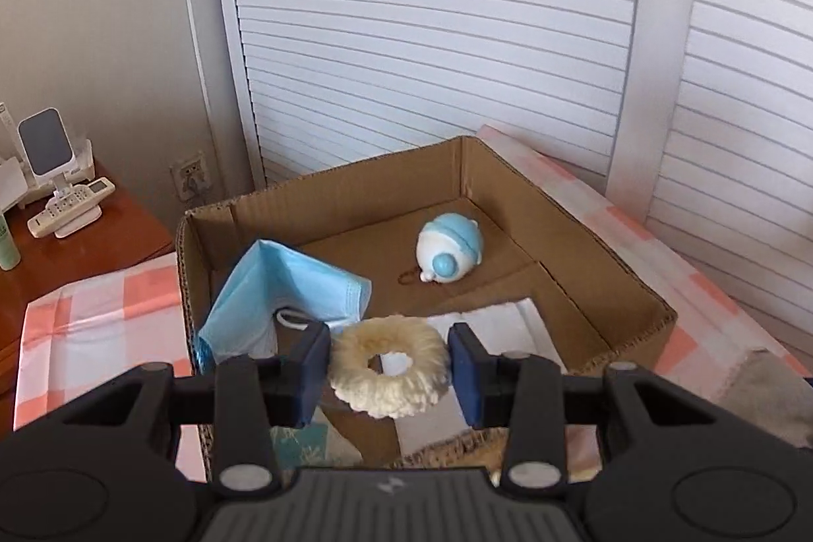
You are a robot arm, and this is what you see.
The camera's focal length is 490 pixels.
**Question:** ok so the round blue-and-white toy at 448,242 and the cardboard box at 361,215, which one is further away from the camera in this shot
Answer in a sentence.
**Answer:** Checking the round blue-and-white toy at 448,242 against the cardboard box at 361,215, the farther from the camera turns out to be the cardboard box.

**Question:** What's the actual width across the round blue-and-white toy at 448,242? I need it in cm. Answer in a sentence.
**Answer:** To fit around the round blue-and-white toy at 448,242, the fingers should spread 4.7 cm.

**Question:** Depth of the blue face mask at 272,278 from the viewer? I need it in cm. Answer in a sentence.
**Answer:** The blue face mask at 272,278 sits 32.5 cm from the camera.

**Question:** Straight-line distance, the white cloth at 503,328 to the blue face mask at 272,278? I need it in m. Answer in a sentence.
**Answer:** The distance of the white cloth at 503,328 from the blue face mask at 272,278 is about 0.157 m.

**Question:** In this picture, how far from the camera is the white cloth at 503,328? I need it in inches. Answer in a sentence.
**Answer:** The white cloth at 503,328 lies at roughly 12.2 in from the camera.

